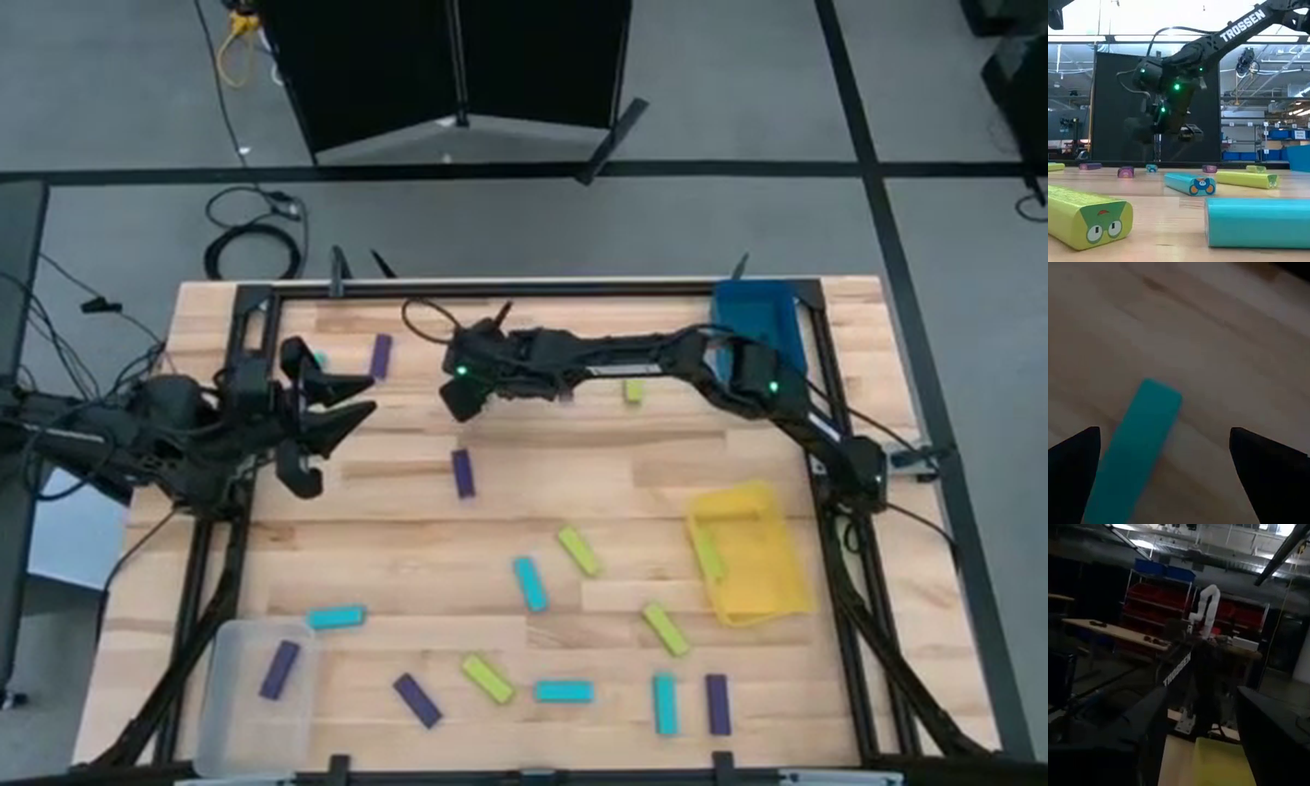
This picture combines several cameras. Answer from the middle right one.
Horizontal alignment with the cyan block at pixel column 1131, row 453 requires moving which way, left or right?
Left, that's it.
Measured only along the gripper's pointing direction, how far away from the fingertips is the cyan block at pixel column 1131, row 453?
I'd say 1.0 cm.
